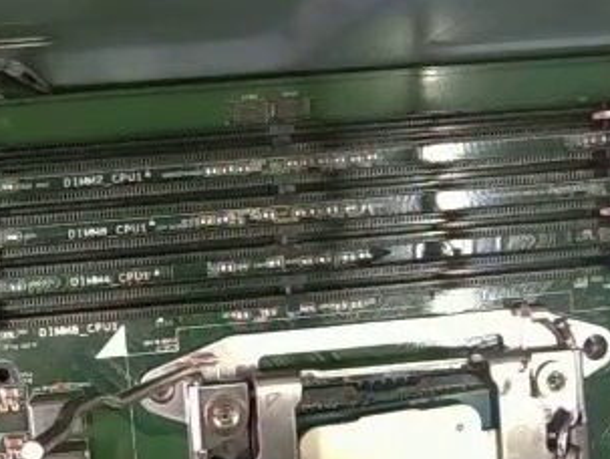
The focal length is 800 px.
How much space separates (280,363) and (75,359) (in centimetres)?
4.3

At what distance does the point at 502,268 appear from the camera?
179 millimetres

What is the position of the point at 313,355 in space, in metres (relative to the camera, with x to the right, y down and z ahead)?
(0.001, 0.026, 0.170)

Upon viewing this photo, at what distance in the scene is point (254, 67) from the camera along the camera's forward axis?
0.545ft

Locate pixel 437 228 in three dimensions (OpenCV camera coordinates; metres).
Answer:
(0.028, 0.000, 0.176)

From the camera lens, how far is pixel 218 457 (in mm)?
162

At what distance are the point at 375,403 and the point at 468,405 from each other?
0.019 metres

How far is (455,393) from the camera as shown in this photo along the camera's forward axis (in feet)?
0.569

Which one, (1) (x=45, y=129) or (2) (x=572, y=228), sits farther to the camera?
(2) (x=572, y=228)

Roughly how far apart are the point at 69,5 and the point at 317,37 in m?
0.050

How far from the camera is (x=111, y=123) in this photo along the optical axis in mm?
161

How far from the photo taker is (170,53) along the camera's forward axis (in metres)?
0.156

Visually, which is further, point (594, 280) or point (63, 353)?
point (594, 280)

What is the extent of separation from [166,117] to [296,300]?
0.155ft

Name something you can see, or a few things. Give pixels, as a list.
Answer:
- thin wire lever [57,429]

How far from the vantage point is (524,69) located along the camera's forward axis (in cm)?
17.9

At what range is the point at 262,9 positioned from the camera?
0.129 meters
